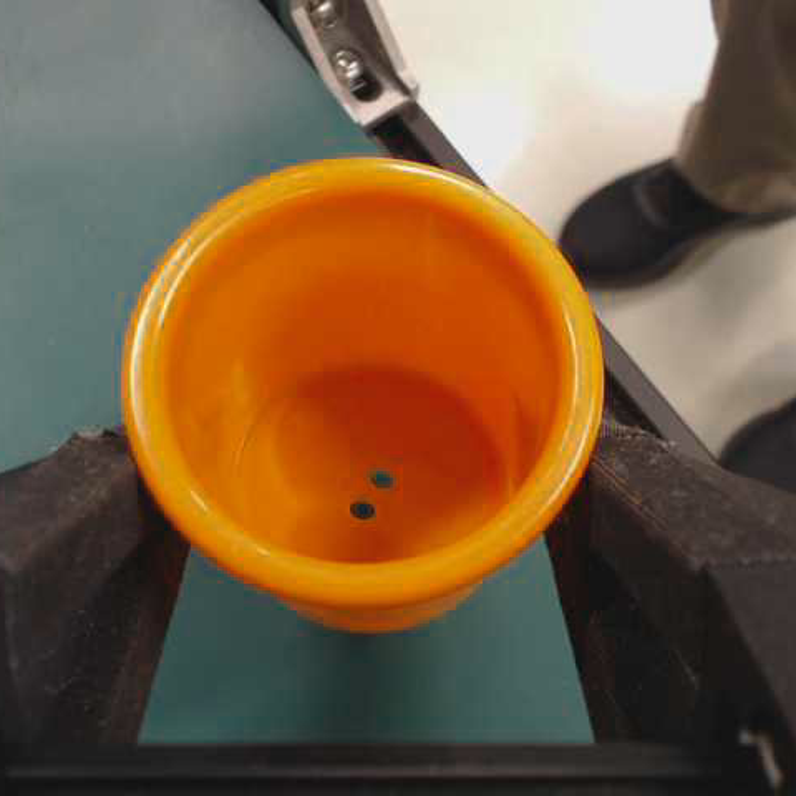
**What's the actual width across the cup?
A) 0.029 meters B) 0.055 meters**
B)

